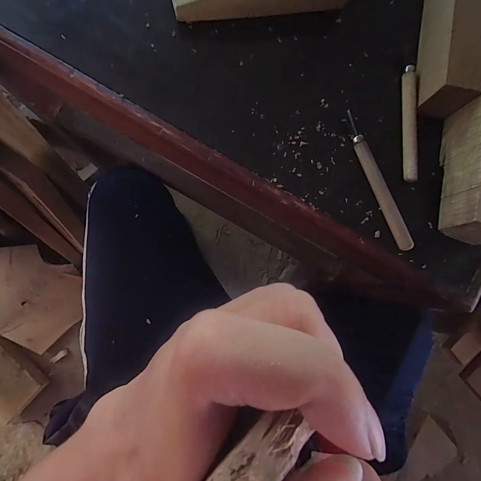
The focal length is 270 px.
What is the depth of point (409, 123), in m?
0.24
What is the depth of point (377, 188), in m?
0.23
